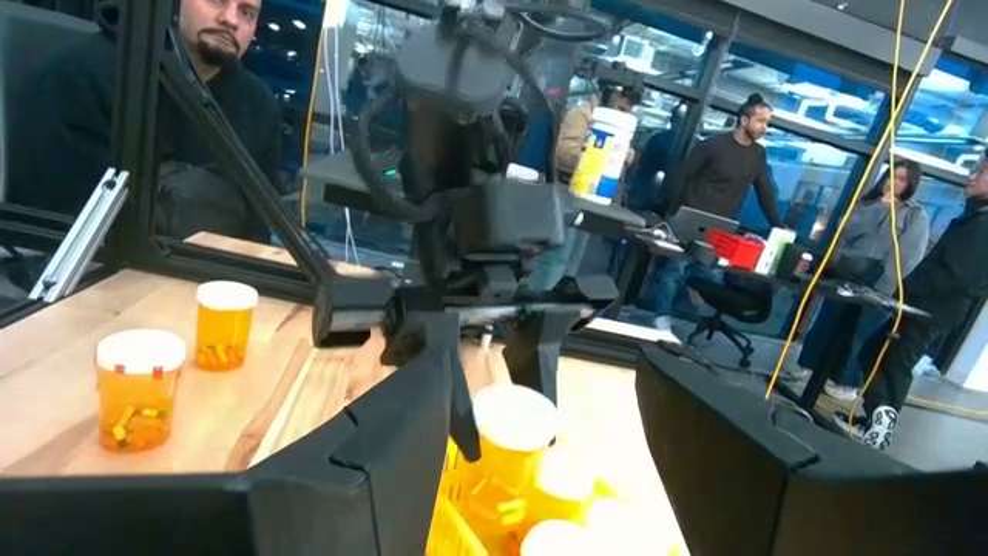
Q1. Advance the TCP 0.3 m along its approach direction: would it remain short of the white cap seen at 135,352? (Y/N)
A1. N

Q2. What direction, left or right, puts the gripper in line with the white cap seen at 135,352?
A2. left

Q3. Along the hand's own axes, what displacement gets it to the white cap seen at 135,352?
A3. 0.236 m to the left / 0.094 m down / 0.171 m forward

